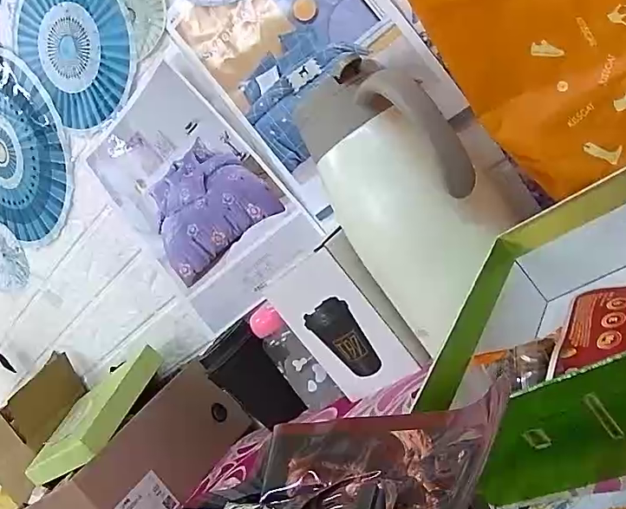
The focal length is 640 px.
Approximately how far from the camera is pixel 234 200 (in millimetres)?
692

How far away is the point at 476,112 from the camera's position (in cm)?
44.4

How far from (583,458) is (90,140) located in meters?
0.669

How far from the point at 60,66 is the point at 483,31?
0.530 meters

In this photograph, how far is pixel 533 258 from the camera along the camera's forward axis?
1.491 ft

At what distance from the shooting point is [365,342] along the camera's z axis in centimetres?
57.9

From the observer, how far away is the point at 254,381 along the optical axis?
0.711m

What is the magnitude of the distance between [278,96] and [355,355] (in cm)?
25.7

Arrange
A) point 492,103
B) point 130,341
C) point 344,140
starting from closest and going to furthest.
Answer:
point 492,103 < point 344,140 < point 130,341

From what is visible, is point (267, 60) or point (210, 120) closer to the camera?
point (267, 60)

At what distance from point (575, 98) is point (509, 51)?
56 millimetres

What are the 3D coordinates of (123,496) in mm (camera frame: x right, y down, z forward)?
(-220, 260, 668)

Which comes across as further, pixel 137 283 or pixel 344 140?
pixel 137 283

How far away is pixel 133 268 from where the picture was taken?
813mm

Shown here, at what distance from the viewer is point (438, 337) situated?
0.501 m

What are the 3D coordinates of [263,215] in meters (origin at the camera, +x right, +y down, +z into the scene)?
(-0.053, -0.042, 0.685)

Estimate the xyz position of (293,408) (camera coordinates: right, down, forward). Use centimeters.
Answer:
(-2.4, 17.1, 71.1)

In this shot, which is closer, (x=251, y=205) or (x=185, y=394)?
(x=251, y=205)

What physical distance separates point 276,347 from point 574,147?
1.258 feet

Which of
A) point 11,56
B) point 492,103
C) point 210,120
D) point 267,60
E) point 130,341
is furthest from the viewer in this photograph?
point 130,341

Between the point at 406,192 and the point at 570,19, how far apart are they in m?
0.175

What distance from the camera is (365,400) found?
22.80 inches

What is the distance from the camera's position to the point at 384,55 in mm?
546
